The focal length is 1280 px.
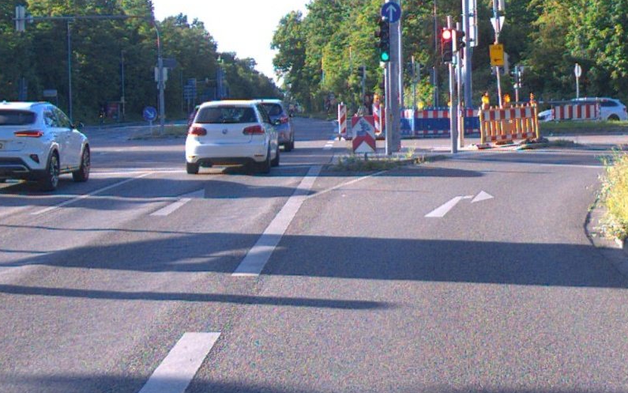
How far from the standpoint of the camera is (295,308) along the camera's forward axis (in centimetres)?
975

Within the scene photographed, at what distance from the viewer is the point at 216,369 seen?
24.8ft

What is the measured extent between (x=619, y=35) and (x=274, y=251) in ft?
221

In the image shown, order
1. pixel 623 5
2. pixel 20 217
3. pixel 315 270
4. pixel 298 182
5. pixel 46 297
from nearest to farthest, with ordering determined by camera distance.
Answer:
1. pixel 46 297
2. pixel 315 270
3. pixel 20 217
4. pixel 298 182
5. pixel 623 5

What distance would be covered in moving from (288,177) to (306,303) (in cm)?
1552

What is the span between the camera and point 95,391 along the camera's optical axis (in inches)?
278

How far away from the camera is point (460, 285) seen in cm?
1083

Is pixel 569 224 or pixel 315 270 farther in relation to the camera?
pixel 569 224

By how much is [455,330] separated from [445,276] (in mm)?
2832

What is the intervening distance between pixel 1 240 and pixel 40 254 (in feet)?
4.52

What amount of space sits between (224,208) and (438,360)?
1163cm

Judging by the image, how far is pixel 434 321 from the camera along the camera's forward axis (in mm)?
9048

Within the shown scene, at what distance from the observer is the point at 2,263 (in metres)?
12.9

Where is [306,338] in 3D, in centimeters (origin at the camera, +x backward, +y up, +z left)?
(-845, -89, 4)

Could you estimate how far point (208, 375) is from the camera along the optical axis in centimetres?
741

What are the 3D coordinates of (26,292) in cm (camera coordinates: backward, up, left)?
(-1093, -76, 239)

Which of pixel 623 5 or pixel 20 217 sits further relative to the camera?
pixel 623 5

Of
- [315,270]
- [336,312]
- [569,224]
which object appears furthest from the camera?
[569,224]

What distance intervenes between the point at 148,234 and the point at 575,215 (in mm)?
5815

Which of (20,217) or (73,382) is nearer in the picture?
(73,382)

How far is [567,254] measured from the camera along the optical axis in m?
12.9

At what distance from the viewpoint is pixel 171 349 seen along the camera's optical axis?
26.7ft

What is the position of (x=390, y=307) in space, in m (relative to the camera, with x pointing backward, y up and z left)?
(-9.84, -0.80, -0.59)
